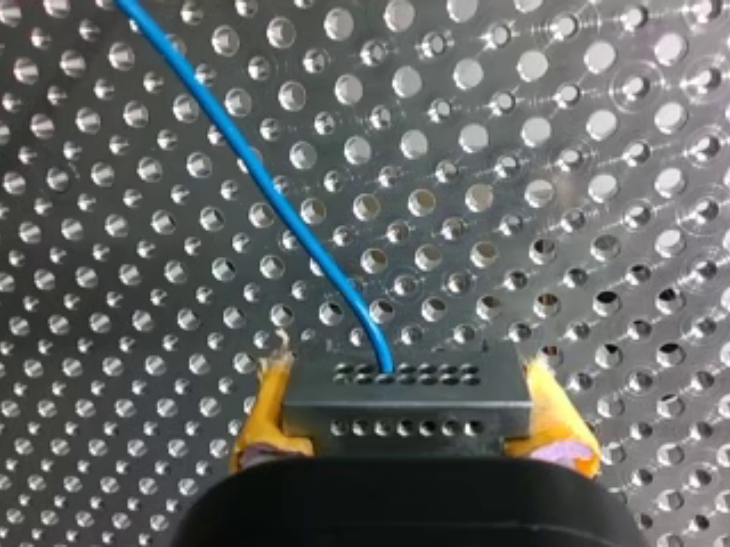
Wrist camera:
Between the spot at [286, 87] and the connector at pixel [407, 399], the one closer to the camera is the connector at pixel [407, 399].
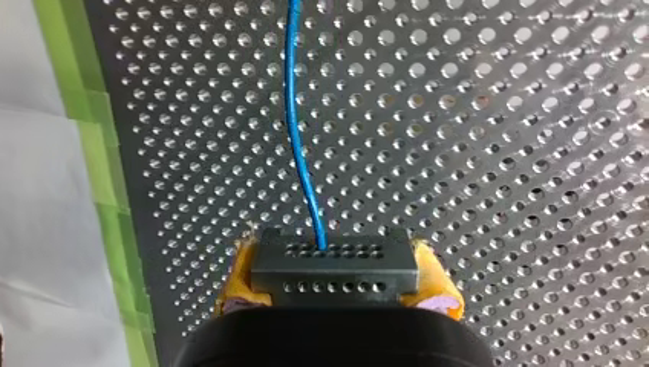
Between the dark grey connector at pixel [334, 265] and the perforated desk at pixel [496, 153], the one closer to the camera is the dark grey connector.
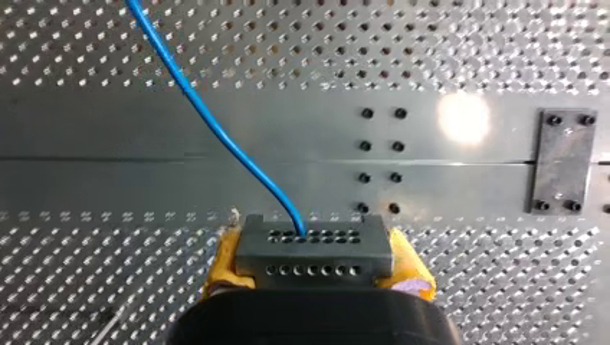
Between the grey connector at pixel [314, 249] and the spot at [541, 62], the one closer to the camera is the grey connector at pixel [314, 249].
